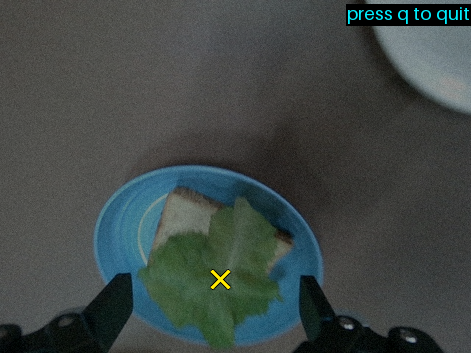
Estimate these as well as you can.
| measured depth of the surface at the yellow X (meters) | 0.187 |
